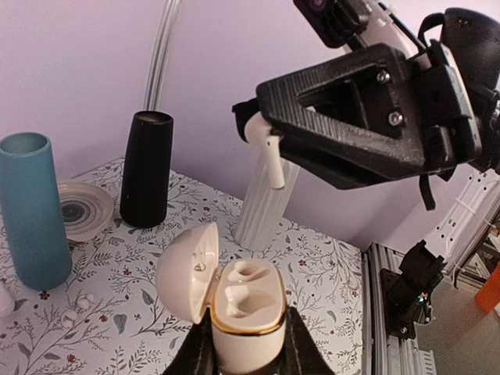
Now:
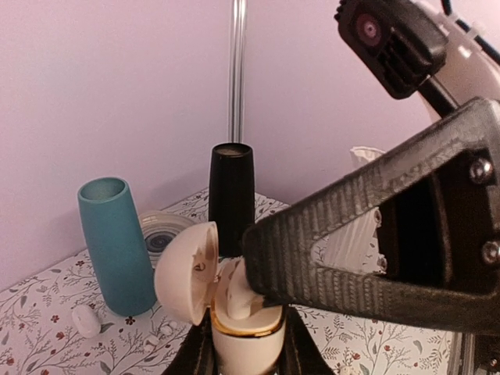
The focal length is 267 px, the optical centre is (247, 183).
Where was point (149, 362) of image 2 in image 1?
[70, 340]
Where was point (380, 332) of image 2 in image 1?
[295, 303]
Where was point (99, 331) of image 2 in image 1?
[13, 309]
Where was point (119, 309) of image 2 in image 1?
[32, 283]
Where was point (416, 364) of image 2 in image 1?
[332, 331]
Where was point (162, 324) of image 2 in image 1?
[78, 298]
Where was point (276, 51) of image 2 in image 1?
[206, 29]
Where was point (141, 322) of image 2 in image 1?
[55, 296]
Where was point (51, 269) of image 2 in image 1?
out of view
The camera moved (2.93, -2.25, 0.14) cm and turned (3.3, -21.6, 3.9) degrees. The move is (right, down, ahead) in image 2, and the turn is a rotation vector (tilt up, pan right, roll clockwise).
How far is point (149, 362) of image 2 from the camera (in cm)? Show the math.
Match in image 1: (70, 340)
Lens distortion: too large to triangulate
Depth by eye ≈ 30.0 cm
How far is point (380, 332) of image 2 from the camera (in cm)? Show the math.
Match in image 1: (295, 303)
Lens distortion: too large to triangulate
Depth by eye ≈ 35.1 cm
